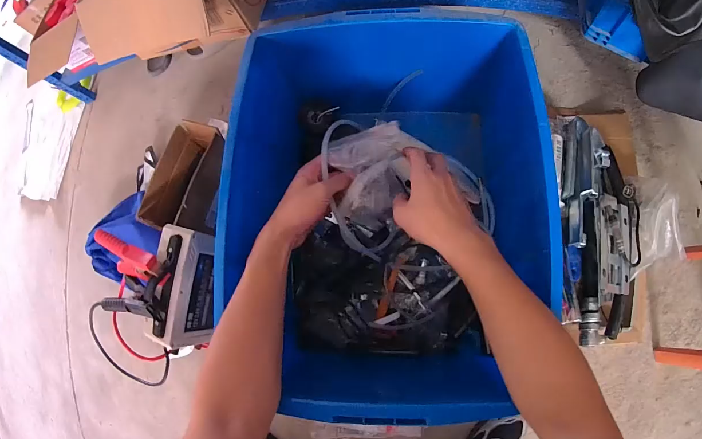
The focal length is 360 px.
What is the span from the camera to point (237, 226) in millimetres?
451

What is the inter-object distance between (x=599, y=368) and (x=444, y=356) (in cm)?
37.3

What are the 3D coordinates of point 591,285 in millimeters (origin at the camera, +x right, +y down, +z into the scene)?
(428, 113, 517)

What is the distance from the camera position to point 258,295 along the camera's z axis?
0.386 meters

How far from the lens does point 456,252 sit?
0.360m

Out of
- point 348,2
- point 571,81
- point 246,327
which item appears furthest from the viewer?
point 571,81

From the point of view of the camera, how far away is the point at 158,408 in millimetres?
736

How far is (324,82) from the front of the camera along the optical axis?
650 mm

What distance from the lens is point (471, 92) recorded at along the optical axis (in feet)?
1.945

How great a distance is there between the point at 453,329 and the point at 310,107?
50.9 centimetres

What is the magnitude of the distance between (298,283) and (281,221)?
255 mm

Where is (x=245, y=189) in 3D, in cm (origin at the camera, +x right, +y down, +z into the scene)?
(-14.7, -4.3, 47.8)

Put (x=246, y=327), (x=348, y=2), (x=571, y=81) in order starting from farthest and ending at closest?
(x=571, y=81) > (x=348, y=2) > (x=246, y=327)

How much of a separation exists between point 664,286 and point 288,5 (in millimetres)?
1064

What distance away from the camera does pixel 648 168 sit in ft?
2.108

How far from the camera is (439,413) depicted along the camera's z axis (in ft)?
1.151

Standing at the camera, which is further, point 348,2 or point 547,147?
point 348,2

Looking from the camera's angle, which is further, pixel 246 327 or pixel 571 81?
pixel 571 81

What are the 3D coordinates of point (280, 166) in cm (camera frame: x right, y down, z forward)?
(-12.0, -9.0, 59.0)

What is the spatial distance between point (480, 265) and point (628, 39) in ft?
1.906

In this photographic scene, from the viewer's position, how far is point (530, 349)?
0.280 metres

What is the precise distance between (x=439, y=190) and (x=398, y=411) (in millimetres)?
262
